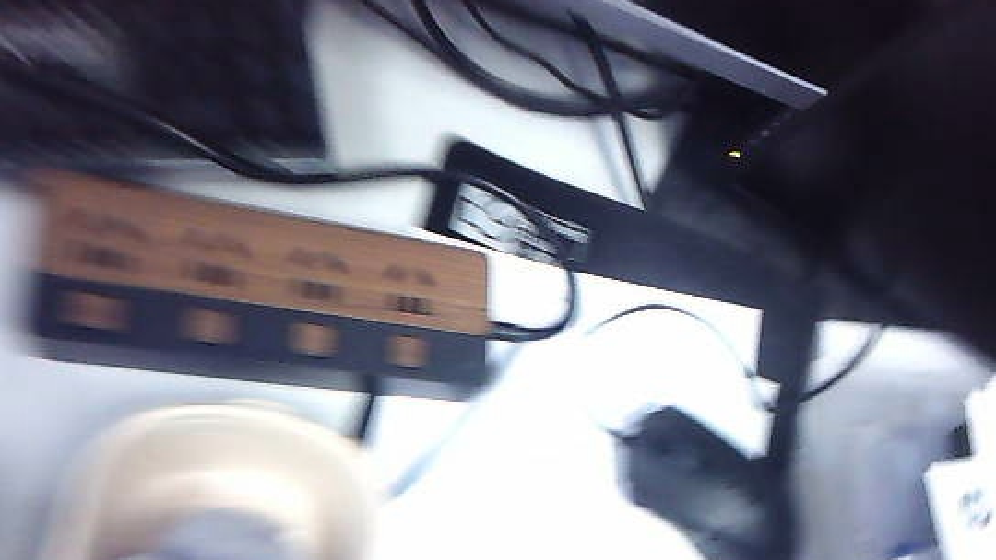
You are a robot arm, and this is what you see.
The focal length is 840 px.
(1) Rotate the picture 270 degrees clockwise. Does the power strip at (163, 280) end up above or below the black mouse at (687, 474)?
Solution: below
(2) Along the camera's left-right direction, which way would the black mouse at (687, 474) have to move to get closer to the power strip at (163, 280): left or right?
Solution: left
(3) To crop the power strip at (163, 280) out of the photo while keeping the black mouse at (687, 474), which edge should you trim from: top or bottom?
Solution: top
